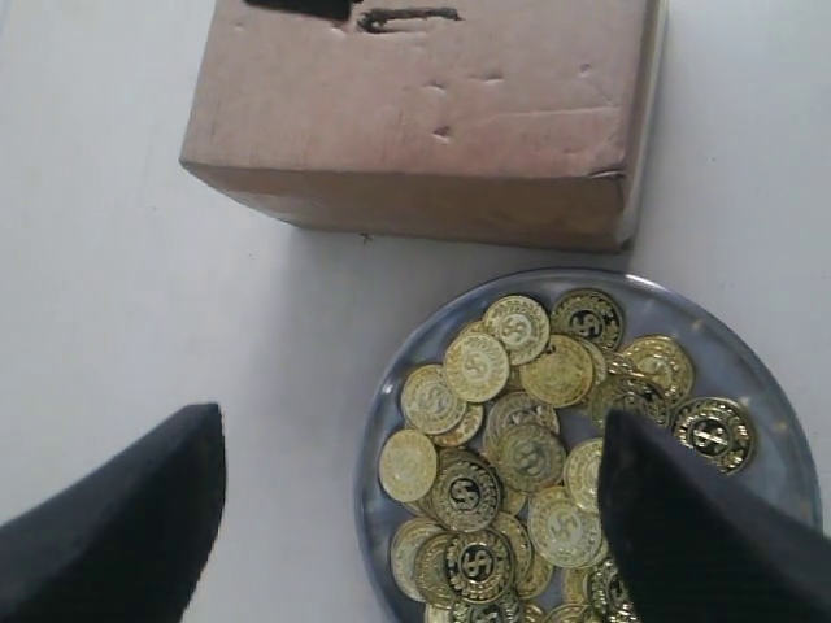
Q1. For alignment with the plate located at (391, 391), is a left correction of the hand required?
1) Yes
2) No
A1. 1

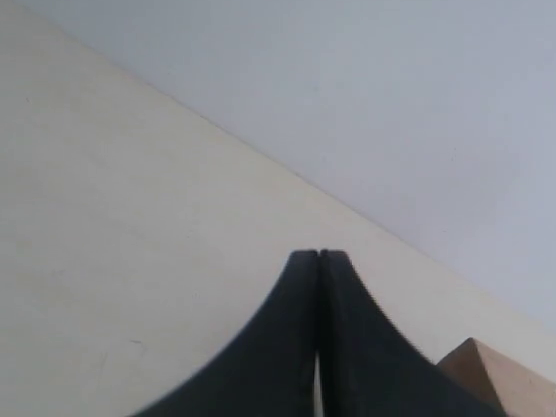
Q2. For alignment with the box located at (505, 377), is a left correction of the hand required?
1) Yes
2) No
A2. 2

